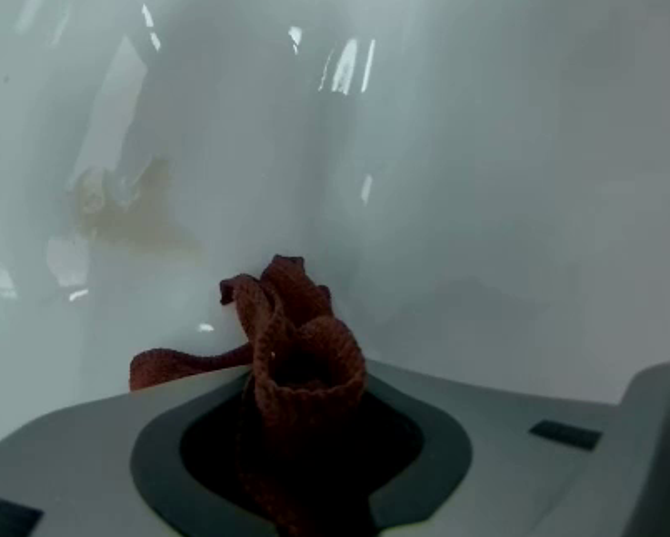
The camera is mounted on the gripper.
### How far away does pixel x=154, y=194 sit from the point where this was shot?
101 millimetres

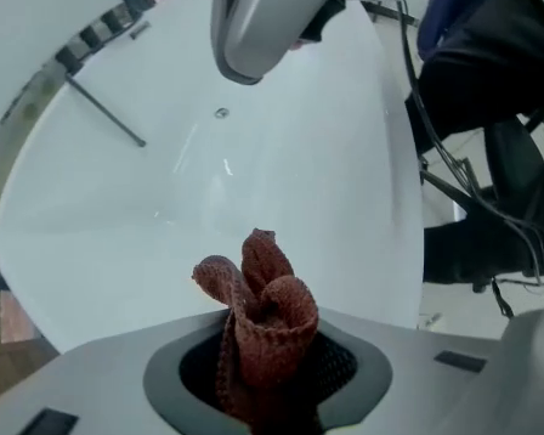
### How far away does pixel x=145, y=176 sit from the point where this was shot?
515 millimetres

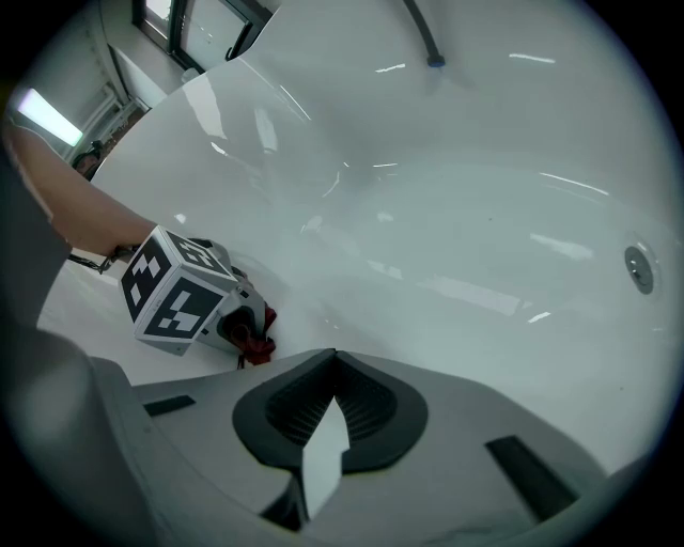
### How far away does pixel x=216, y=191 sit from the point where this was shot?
229 millimetres

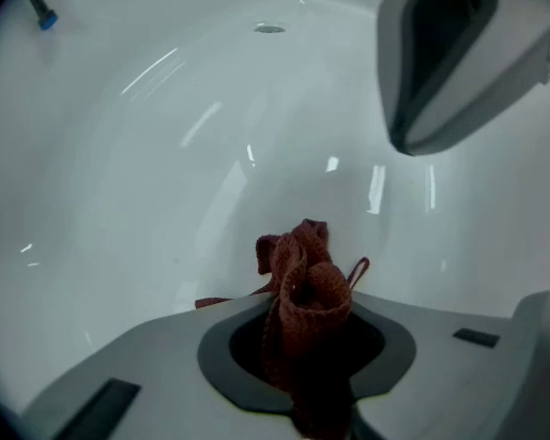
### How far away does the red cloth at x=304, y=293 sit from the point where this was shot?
87 millimetres

